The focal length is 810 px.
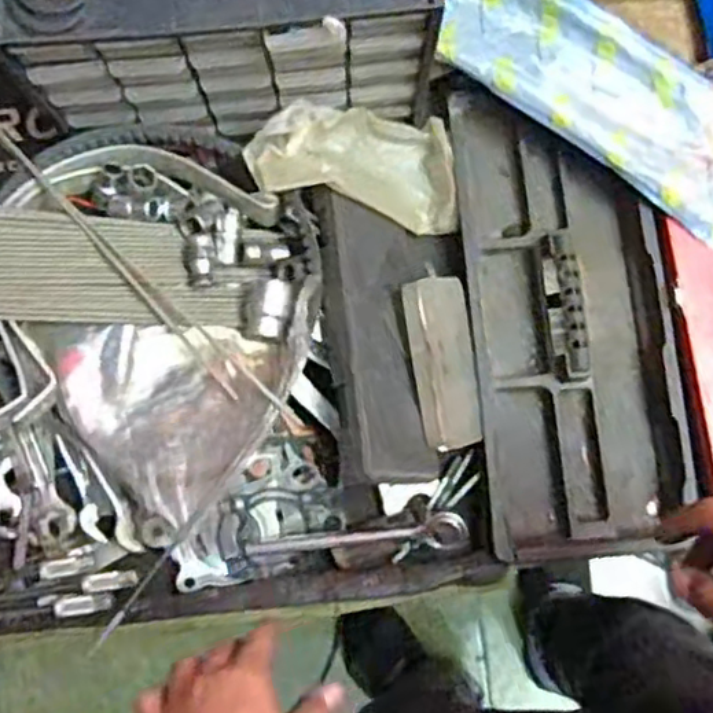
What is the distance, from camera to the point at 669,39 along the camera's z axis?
731 millimetres

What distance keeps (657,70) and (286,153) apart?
311 mm

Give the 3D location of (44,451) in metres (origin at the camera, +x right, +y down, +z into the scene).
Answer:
(-0.238, 0.070, 0.629)

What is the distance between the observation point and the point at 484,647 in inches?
54.48

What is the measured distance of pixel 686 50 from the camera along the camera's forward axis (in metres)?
0.729

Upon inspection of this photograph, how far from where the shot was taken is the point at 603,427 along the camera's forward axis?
0.672 metres

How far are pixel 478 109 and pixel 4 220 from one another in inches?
15.43

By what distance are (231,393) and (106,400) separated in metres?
0.093

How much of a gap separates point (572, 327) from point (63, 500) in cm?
41.9

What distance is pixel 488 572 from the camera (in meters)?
0.636

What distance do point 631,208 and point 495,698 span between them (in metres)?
0.939

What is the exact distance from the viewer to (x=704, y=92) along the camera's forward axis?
0.643 metres

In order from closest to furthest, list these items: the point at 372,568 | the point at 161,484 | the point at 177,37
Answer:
1. the point at 177,37
2. the point at 161,484
3. the point at 372,568

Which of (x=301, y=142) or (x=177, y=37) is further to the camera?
(x=301, y=142)

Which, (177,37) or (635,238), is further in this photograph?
(635,238)

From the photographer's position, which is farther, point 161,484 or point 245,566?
point 245,566

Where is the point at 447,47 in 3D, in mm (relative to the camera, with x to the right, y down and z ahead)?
(73, -248, 629)

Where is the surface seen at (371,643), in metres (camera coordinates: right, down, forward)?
(0.024, 0.451, 1.356)

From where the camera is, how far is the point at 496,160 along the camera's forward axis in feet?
2.261

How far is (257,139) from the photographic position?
61.0cm

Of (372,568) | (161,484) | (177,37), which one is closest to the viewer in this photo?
(177,37)

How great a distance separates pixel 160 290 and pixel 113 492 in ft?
0.533

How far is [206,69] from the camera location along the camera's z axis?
579mm
